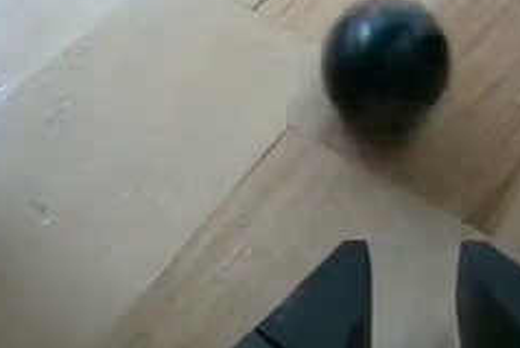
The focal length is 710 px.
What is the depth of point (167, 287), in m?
0.12
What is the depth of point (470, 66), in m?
0.15
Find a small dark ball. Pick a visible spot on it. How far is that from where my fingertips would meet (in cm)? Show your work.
Where the fingertips would meet: pixel (426, 278), depth ≈ 11.0 cm
Small dark ball: pixel (387, 42), depth ≈ 13.0 cm
Forward = object depth − fingertip depth = 13.0 − 11.0 = 2.0 cm
Right of the fingertips ≈ -0.5 cm
Down from the fingertips ≈ -4.0 cm
Straight-line distance = √(forward² + right² + down²) = √(2.0² + (-0.5)² + (-4.0)²) = 4.5 cm
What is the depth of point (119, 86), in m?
0.14
